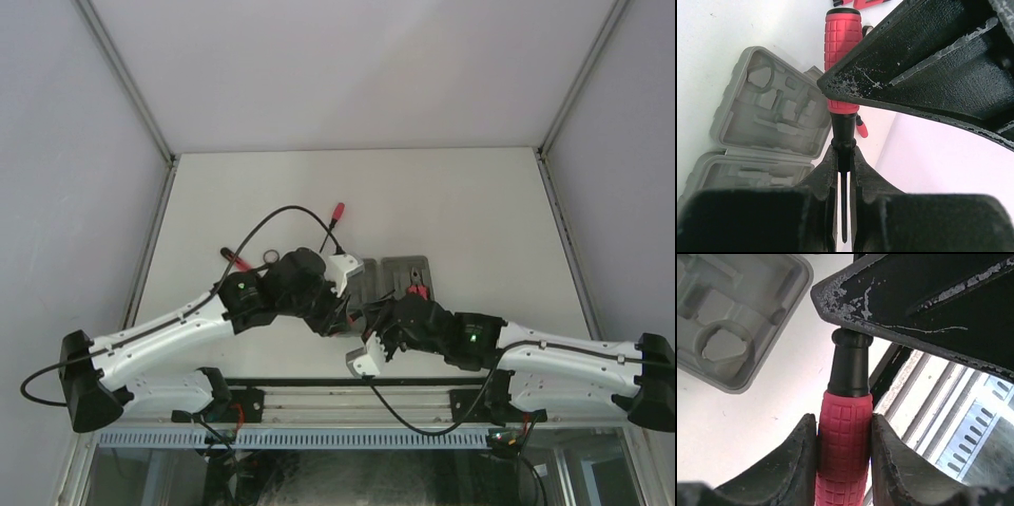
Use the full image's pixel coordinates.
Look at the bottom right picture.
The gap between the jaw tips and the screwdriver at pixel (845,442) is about 19 mm.
